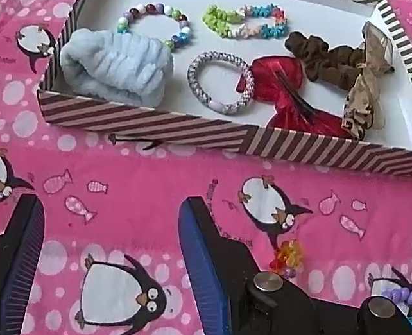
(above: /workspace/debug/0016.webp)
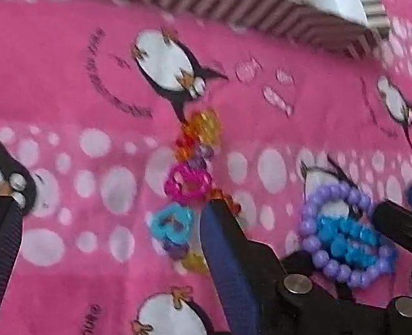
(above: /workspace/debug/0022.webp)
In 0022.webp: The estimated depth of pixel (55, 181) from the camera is 6.3 inches.
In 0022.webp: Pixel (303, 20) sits 9.0 inches from the camera.
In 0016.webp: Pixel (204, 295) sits 3.7 inches from the camera.
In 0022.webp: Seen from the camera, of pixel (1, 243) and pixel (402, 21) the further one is pixel (402, 21).
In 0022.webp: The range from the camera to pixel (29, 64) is 6.7 inches.
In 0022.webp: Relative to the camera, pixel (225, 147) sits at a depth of 8.0 inches.
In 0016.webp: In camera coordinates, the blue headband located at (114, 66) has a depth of 10.7 inches.
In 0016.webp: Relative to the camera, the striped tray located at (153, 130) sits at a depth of 10.6 inches.
